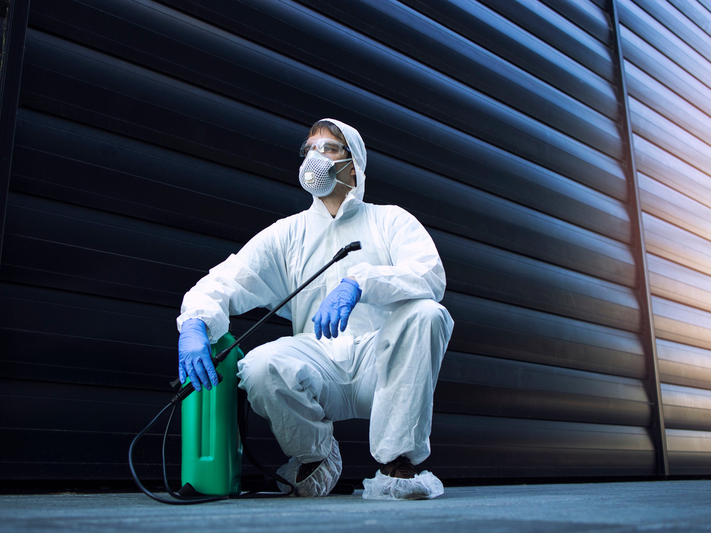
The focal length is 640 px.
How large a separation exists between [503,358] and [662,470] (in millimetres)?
1686

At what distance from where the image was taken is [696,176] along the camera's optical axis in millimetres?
5410

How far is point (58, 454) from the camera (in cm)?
203

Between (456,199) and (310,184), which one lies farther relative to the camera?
(456,199)

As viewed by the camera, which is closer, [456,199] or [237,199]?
[237,199]

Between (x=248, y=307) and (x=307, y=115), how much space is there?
3.76 feet

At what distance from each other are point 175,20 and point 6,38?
65cm

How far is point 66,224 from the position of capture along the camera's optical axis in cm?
215

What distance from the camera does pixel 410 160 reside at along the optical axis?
3.33 m

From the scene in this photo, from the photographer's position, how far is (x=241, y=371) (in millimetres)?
1846

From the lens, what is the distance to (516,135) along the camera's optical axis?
3.98 meters

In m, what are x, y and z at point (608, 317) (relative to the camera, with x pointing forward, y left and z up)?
(4.32, -1.69, -0.34)

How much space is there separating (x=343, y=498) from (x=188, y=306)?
0.70 metres

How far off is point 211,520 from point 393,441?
863 millimetres

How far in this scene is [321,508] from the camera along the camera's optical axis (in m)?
1.29

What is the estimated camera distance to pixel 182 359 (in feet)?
5.56

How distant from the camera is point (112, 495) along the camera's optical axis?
1.87 meters

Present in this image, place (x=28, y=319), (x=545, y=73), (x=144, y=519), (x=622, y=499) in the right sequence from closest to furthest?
(x=144, y=519), (x=622, y=499), (x=28, y=319), (x=545, y=73)

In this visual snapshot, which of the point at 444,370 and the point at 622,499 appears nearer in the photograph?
the point at 622,499

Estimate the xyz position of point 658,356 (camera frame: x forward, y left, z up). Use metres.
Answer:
(4.54, -2.13, -0.63)

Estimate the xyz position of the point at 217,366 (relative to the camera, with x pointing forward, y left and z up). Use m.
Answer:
(1.77, 0.39, -0.28)

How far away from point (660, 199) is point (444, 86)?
7.63 feet

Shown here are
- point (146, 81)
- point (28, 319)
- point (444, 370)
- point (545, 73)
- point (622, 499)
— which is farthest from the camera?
point (545, 73)
